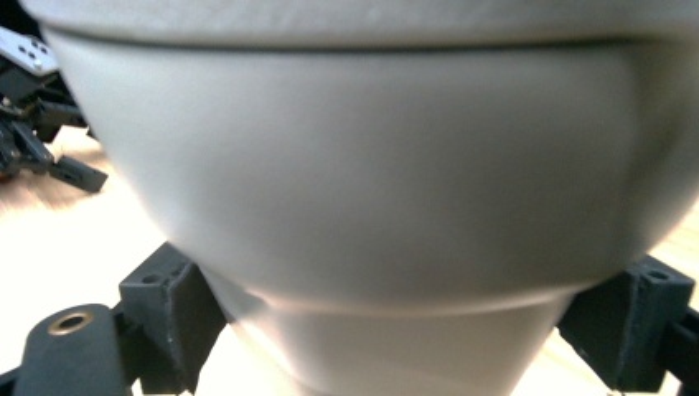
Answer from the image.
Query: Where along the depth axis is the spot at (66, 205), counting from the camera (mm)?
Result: 326 millimeters
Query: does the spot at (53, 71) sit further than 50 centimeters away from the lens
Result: no
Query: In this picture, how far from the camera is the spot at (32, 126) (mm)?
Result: 332 millimeters
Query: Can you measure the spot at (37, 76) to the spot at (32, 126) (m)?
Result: 0.053 meters
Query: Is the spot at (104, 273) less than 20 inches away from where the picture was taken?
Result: yes
